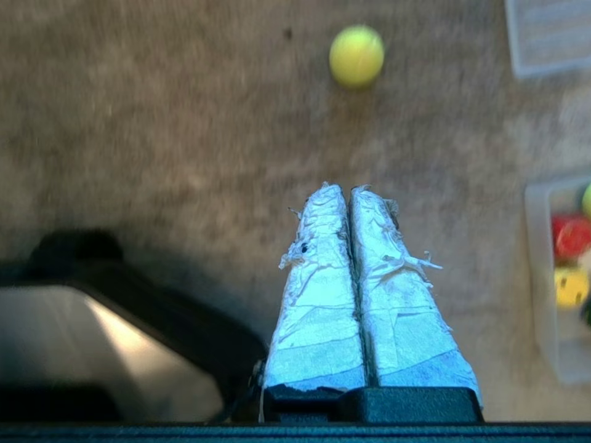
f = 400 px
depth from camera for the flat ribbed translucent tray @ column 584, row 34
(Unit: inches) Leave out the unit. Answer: 20.1
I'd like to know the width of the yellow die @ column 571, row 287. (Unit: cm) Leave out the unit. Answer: 4.9
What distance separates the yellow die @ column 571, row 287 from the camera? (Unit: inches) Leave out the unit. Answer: 21.0
